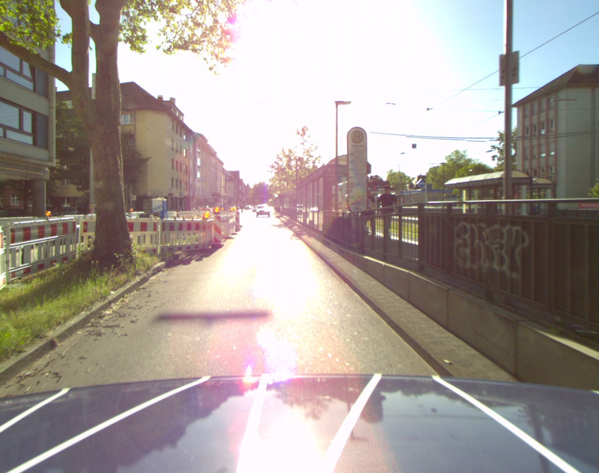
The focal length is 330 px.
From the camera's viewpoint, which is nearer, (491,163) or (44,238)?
(44,238)

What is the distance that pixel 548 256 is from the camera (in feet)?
8.86

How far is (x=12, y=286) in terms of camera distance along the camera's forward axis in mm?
5232

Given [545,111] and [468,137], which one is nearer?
[468,137]

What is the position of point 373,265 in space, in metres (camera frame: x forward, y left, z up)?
(6.61, -1.35, -0.53)

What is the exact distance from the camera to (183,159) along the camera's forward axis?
163ft

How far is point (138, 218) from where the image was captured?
79.0 ft

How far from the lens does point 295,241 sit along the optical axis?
45.6 ft

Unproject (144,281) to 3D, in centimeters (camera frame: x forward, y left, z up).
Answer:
(657, 319, -91)

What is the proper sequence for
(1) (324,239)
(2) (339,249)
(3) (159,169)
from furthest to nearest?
1. (3) (159,169)
2. (1) (324,239)
3. (2) (339,249)

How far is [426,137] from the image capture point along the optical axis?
81.3ft

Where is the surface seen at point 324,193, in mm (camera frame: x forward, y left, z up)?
(12562, -842, 1663)

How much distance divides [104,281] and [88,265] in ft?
2.85

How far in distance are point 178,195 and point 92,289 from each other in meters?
45.2

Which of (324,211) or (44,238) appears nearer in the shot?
(44,238)

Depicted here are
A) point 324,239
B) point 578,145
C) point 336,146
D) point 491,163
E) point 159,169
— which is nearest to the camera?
point 336,146

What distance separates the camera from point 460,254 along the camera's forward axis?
12.8 ft

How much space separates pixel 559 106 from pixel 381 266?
56254 millimetres

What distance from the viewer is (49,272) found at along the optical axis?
6.22m

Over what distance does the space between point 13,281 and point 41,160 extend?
1441cm

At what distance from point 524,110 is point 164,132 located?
53920 millimetres

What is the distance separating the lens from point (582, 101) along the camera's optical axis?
153 ft

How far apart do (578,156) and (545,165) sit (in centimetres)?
399
